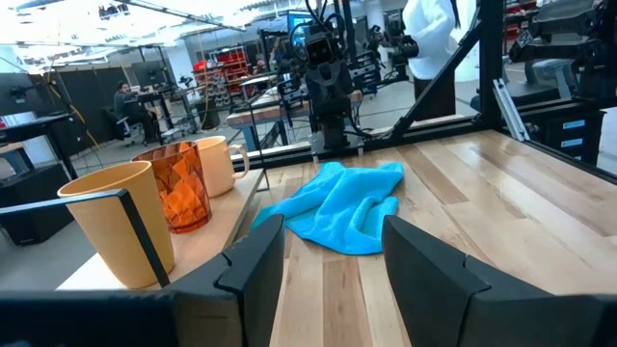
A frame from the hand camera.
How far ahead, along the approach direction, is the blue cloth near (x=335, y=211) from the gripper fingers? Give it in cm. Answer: 33.3 cm
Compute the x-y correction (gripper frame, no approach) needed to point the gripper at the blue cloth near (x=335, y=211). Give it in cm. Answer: 2.6 cm right, 15.7 cm down
